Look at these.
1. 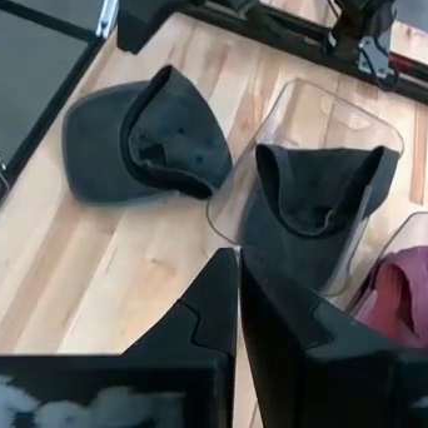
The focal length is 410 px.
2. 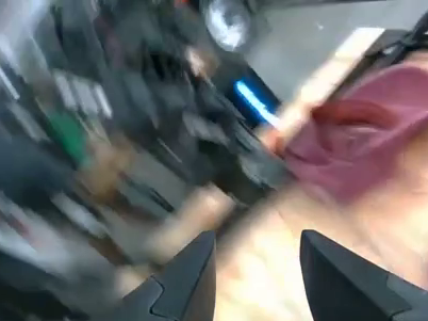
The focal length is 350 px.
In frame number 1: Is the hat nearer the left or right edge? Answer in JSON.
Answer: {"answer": "left"}
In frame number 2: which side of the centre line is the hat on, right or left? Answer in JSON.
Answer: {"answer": "right"}
